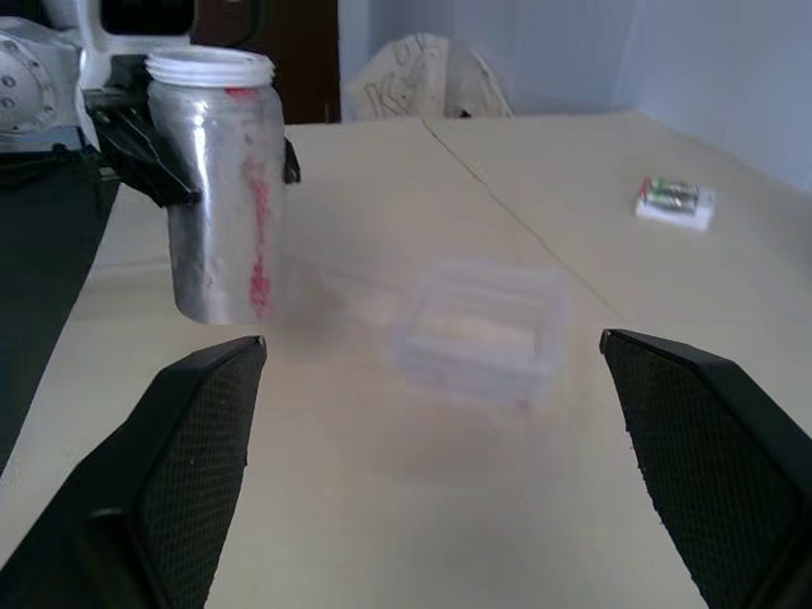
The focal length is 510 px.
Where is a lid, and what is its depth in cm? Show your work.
Location: (187, 66)
Endpoints: (146, 66), (273, 66)
Span in pixels = 273 - 146 = 127 px
Physical span: about 4.8 cm
Depth = focal length * physical span / span in pixels = 510 * 4.8 / 127 = 19.3 cm
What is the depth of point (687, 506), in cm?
7.4
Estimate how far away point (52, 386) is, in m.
0.31
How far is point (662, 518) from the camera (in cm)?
8.0
